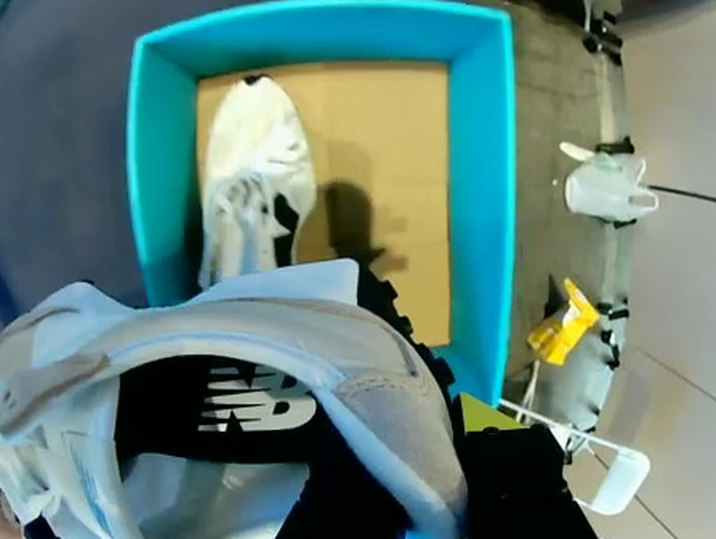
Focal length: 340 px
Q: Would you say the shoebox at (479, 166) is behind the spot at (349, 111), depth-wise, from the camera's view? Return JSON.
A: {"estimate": false}
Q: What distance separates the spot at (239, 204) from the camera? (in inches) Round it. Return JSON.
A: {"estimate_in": 10}
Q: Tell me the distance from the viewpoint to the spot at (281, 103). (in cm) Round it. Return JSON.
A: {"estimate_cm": 28}
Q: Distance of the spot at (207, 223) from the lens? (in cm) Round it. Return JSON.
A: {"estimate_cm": 27}
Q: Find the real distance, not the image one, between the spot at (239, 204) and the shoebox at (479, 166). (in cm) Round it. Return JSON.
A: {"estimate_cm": 21}
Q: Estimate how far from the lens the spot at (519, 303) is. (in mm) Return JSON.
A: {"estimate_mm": 1315}
